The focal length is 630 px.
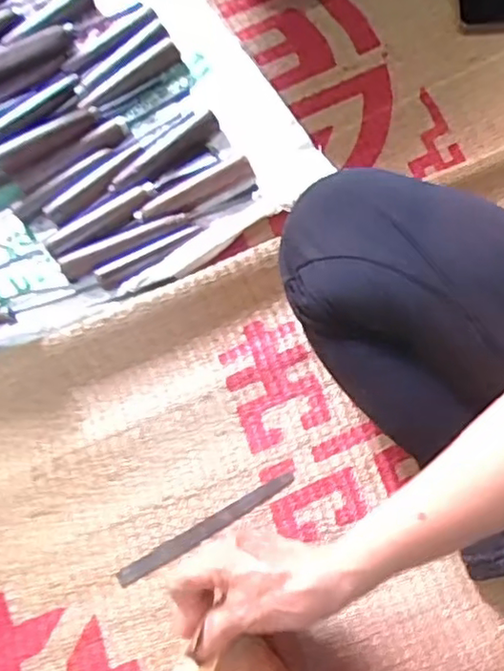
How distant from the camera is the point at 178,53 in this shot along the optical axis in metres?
0.646

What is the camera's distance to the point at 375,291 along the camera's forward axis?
414mm

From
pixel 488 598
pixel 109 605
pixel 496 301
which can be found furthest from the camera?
pixel 109 605

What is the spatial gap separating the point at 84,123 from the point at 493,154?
1.217ft

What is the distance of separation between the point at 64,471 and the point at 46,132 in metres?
0.308

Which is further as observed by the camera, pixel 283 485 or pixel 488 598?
pixel 283 485

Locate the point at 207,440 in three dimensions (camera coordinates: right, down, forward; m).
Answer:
(-0.035, 0.091, 0.531)

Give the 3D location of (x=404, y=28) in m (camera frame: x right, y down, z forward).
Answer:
(0.151, -0.291, 0.625)

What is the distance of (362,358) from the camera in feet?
1.418

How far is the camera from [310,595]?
0.363m

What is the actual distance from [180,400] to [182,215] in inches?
6.64

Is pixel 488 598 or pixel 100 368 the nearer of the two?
pixel 488 598

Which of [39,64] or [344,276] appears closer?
[344,276]

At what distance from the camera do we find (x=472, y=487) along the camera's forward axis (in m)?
0.330

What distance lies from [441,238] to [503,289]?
54 millimetres

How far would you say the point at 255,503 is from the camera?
1.655 feet

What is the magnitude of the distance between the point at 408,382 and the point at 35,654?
14.26 inches

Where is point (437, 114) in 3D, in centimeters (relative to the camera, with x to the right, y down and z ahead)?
(17.5, -20.1, 58.7)

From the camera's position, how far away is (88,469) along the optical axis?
537 mm

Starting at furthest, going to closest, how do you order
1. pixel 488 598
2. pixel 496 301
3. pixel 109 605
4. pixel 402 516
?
pixel 109 605
pixel 488 598
pixel 496 301
pixel 402 516

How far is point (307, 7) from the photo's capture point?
0.648 metres

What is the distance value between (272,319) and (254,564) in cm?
23.6

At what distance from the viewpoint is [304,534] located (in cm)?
48.9
